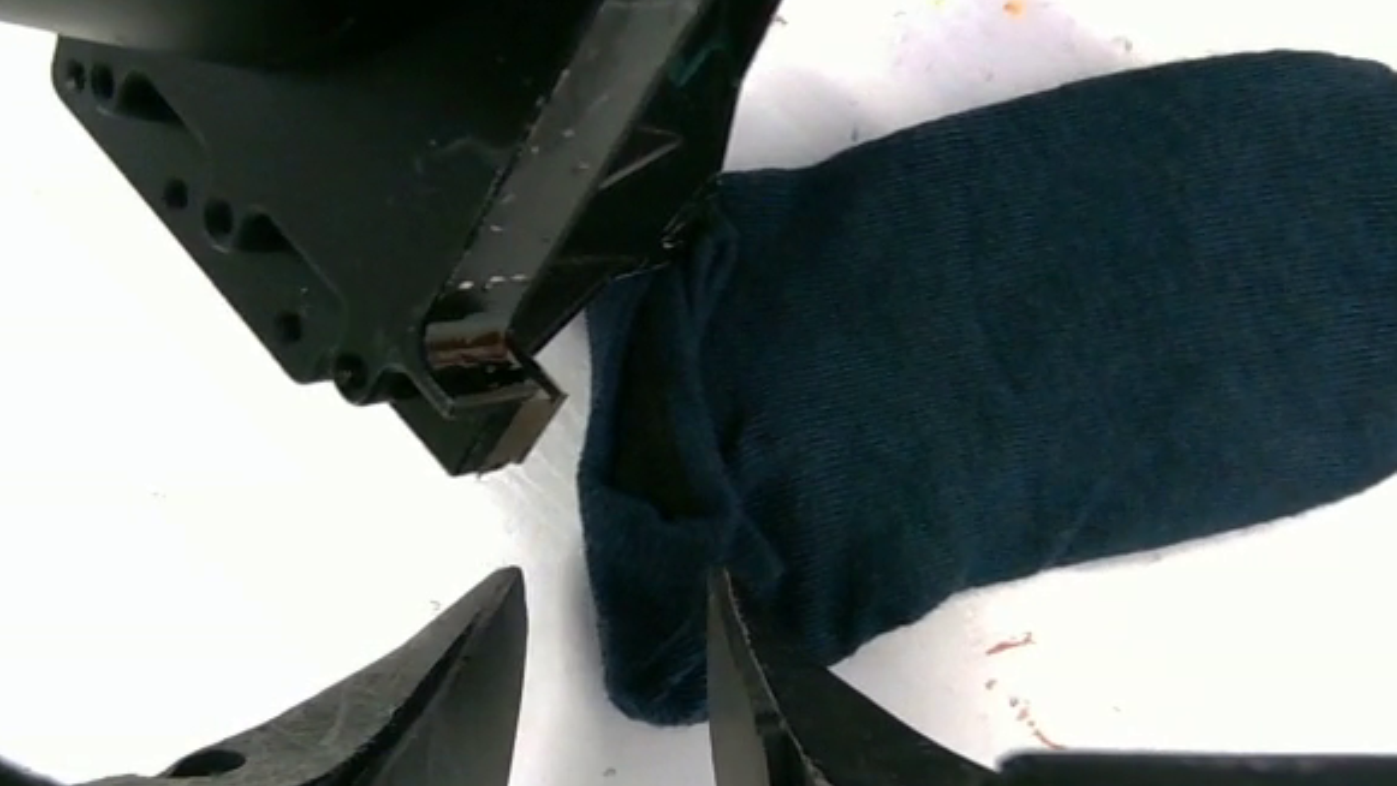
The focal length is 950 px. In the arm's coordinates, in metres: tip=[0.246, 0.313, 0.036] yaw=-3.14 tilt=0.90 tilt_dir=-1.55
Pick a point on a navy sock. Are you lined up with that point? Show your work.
Navy sock: pixel (1073, 323)
Going straight down, the gripper lands at: (617, 592)
Gap right in the picture ≈ 0.080 m
Gap up in the picture ≈ 0.047 m
Picture right, in the arm's axes = (cos(yaw), sin(yaw)) = (cos(-3.14), sin(-3.14)) = (-1.000, -0.002)
Picture up, in the arm's axes = (-sin(yaw), cos(yaw)) = (0.002, -1.000)
Move = gap right * picture right + gap up * picture up = 0.080 * (-1.000, -0.002) + 0.047 * (0.002, -1.000) = (-0.080, -0.047) m
Goal = tip + move = (0.246, 0.313) + (-0.080, -0.047) = (0.166, 0.266) m
Distance to move = sqrt((-0.080)^2 + (-0.047)^2) = 0.093 m
Lined up (within 0.02 m)? 0.093 >= 0.02, so no
